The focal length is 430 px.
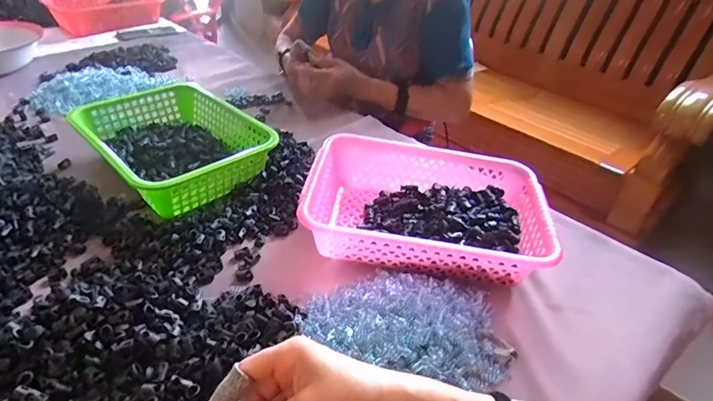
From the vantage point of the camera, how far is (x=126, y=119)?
2.467 ft

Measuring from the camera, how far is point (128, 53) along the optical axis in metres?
1.087

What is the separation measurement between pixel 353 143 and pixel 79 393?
44.7 centimetres

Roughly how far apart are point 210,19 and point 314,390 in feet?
6.775

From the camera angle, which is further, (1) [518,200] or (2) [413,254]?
(1) [518,200]

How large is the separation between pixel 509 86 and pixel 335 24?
35.74 inches

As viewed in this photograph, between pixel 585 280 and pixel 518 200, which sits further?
pixel 518 200

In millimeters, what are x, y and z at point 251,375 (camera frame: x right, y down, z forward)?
(-82, 137, 336)

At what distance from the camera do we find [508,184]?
2.108 feet

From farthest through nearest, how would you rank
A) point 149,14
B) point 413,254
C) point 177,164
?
point 149,14 > point 177,164 > point 413,254

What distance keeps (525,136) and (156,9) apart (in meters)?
1.277

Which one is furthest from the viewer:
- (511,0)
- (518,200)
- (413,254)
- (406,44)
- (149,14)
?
(511,0)

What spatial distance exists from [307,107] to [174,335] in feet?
2.088

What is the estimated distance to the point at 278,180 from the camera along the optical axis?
0.655 meters

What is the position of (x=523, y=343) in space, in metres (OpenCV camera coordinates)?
(0.183, 0.157, 0.470)

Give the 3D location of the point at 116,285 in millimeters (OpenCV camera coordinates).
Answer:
(-259, 92, 462)

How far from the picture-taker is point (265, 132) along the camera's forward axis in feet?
2.221

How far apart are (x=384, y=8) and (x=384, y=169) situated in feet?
1.783

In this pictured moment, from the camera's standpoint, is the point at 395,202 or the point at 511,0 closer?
the point at 395,202

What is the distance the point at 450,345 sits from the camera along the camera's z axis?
1.444 ft

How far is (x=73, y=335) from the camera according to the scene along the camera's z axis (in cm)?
40.8

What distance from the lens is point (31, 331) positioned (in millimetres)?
403

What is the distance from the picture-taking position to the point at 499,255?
47.3cm
